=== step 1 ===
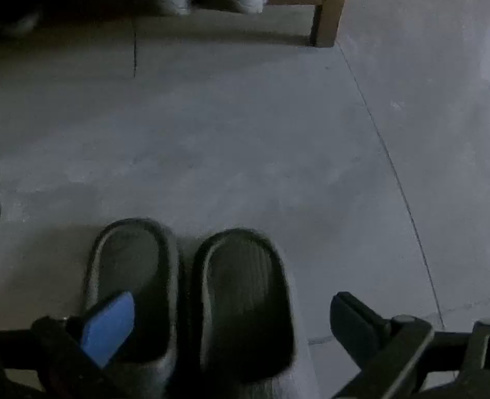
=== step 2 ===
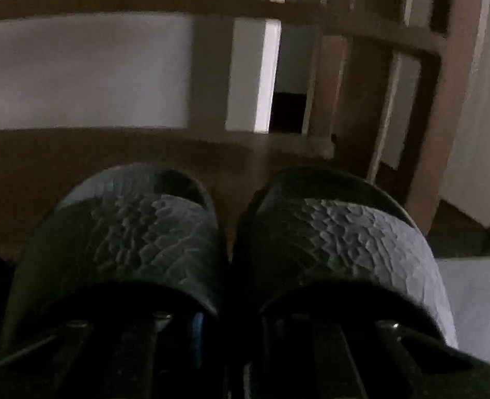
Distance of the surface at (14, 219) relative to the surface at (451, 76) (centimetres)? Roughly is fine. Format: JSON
{"answer_cm": 41}
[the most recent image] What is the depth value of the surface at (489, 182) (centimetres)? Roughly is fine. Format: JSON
{"answer_cm": 96}
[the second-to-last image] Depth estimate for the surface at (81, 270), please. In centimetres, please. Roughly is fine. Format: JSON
{"answer_cm": 43}
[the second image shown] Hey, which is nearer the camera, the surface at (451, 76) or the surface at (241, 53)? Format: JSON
{"answer": "surface at (451, 76)"}
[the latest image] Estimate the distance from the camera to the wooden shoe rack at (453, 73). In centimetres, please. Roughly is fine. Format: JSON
{"answer_cm": 25}
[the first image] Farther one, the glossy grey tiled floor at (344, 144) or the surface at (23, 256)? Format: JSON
{"answer": "glossy grey tiled floor at (344, 144)"}
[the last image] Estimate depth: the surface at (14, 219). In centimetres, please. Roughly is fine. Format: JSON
{"answer_cm": 34}
